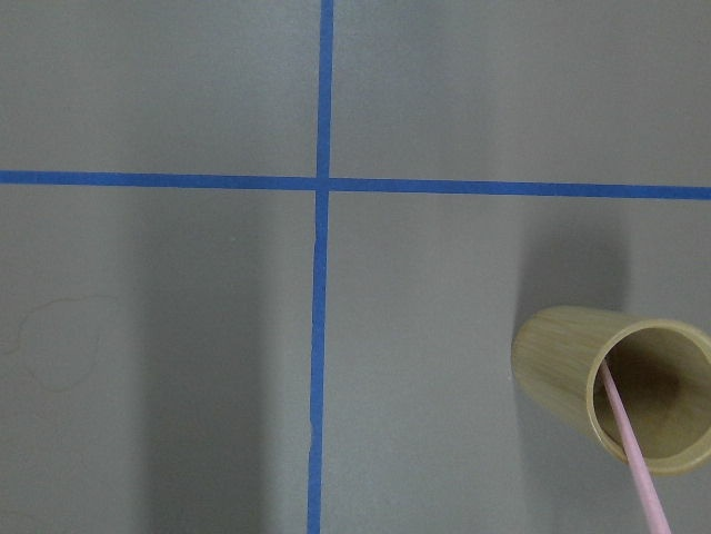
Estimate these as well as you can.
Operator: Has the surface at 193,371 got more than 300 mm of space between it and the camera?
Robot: yes
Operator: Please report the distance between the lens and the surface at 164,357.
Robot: 391 mm
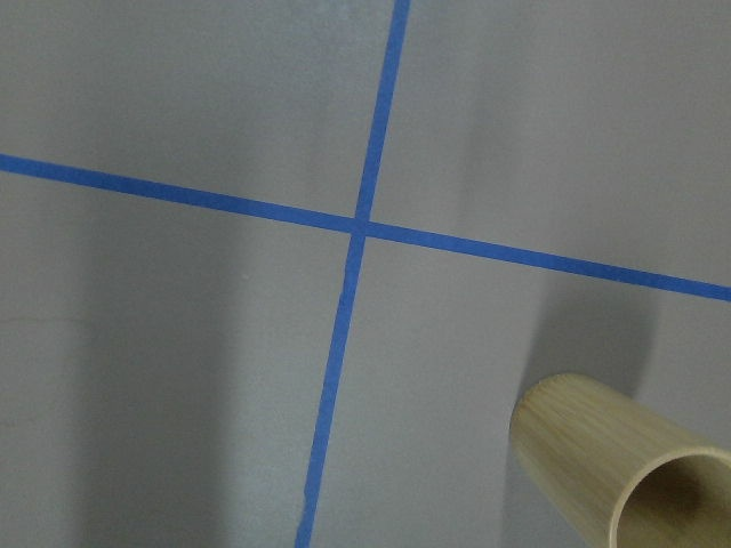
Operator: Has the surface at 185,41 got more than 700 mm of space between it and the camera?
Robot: no
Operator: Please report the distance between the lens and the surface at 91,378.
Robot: 335 mm
